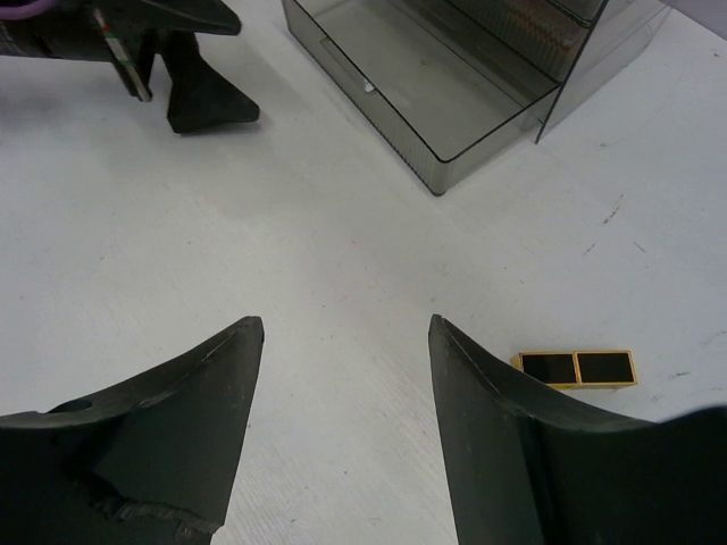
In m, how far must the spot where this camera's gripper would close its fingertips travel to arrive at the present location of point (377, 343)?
0.177

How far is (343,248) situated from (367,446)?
0.148 metres

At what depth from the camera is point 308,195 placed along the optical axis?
0.371m

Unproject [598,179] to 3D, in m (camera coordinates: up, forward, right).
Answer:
(0.082, 0.366, 0.194)

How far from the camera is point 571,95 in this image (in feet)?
1.141

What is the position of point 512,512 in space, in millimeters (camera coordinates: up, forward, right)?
(-38, 72, 24)

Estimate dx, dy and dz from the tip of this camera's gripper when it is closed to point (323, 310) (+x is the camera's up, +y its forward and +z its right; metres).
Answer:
(-0.007, 0.185, -0.024)

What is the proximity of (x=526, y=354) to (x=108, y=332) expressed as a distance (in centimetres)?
30.4

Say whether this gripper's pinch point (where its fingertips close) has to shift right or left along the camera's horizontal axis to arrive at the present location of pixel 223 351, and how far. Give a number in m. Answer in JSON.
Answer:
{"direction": "left", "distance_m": 0.029}

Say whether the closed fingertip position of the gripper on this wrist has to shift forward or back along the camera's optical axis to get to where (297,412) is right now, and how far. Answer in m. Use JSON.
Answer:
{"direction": "forward", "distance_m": 0.158}

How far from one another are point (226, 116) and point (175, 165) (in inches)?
2.50

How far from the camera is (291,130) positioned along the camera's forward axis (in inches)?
15.60

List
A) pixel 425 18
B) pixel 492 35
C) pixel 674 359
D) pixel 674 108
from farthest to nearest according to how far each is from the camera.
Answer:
1. pixel 425 18
2. pixel 674 108
3. pixel 492 35
4. pixel 674 359

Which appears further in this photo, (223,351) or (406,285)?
(406,285)

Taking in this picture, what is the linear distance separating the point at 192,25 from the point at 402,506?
1.116ft

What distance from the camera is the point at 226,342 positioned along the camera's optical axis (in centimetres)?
11.7

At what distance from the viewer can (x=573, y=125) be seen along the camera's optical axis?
38.6 cm

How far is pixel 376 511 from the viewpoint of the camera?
283 millimetres

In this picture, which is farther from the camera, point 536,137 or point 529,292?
point 536,137

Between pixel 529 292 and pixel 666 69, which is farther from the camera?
pixel 666 69

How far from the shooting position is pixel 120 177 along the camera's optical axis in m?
0.386

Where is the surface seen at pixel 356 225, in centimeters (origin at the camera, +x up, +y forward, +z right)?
(4.3, 35.9, -0.6)

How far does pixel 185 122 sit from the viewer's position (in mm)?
375

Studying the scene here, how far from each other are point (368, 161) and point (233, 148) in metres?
0.121

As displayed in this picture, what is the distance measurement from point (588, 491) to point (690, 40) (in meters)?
0.524

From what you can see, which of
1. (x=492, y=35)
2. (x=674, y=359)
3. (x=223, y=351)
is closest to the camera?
(x=223, y=351)

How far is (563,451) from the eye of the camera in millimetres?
53
